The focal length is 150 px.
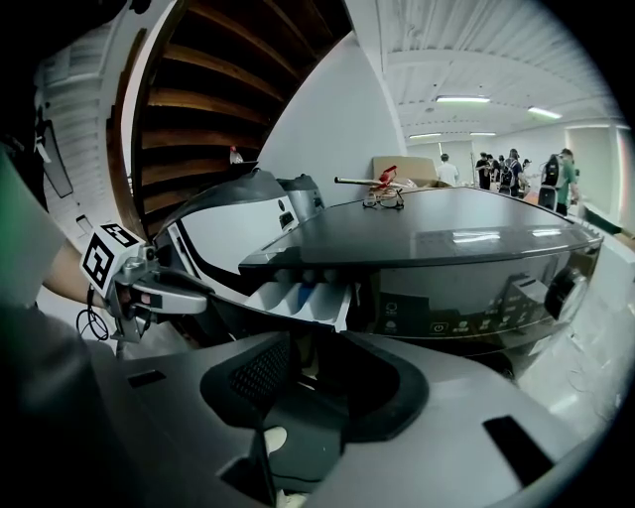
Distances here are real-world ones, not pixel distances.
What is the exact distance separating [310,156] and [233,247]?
1.36 metres

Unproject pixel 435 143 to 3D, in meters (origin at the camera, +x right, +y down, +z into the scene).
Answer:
(4.672, -4.356, 4.022)

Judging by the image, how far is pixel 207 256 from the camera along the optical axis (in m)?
0.46

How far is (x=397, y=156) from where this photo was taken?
1121 mm

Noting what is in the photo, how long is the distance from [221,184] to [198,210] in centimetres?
12.3

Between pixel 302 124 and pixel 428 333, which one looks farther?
pixel 302 124

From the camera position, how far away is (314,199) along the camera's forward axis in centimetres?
118.0

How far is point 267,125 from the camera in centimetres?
120.5

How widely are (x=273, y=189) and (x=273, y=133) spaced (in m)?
1.27

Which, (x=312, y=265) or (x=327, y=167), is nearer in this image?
(x=312, y=265)

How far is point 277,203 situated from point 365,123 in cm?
128.0

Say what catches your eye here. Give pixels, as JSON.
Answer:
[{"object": "control panel", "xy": [476, 299]}]

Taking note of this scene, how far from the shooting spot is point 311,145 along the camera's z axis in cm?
130.0

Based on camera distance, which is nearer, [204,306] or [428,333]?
[428,333]

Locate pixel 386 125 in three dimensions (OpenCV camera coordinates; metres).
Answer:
(0.663, -1.198, 1.037)

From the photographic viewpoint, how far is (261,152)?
1.44m

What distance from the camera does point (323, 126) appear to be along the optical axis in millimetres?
1176

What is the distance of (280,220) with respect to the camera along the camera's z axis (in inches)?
23.30
